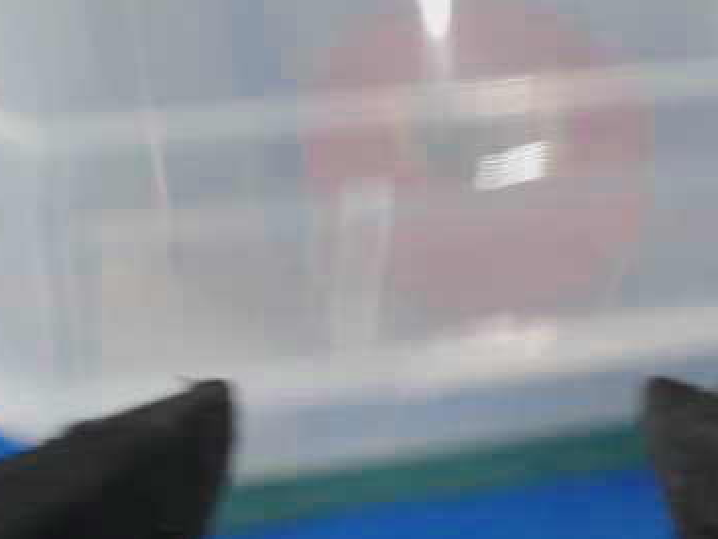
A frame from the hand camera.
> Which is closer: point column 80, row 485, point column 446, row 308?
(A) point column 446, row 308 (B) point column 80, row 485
(B) point column 80, row 485
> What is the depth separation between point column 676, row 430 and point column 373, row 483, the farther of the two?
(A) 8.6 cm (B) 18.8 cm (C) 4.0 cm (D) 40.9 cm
(B) 18.8 cm
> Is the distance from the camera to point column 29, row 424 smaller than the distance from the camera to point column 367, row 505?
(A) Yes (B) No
(A) Yes
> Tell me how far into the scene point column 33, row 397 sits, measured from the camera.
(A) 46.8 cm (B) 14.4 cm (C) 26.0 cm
(C) 26.0 cm
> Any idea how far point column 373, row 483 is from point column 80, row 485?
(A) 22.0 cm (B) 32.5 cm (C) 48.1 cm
(A) 22.0 cm
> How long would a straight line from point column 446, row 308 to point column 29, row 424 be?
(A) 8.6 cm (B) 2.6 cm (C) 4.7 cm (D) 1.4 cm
(A) 8.6 cm
